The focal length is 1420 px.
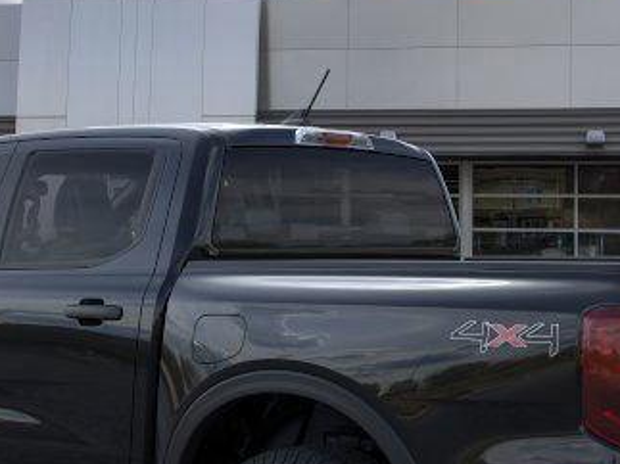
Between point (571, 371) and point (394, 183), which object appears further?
point (394, 183)

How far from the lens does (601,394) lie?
380 cm

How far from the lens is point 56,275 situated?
505cm

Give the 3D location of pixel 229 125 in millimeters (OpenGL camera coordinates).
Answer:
(-299, 395, -5246)

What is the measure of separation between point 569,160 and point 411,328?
2487 cm

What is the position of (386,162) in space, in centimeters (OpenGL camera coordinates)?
(31, 29, -578)

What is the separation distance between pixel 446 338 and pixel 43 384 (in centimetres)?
163

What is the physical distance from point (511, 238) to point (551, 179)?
1.52m

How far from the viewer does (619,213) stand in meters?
28.6

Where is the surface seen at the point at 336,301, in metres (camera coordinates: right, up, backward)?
(0.08, -0.21, -4.29)

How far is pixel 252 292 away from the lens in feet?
14.7

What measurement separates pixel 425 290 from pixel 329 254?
124 cm

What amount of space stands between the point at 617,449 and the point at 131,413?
1693 mm

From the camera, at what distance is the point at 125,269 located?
489cm

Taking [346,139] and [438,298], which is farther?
[346,139]

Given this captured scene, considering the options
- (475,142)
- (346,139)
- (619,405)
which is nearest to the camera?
(619,405)

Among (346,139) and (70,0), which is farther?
(70,0)

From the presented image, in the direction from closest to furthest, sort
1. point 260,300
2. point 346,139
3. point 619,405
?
point 619,405 → point 260,300 → point 346,139

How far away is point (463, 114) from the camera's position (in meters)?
27.5

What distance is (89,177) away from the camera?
5.22 m

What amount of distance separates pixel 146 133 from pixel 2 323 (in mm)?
863

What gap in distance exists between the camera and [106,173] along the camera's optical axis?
519 centimetres

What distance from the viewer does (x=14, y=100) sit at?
29.6m
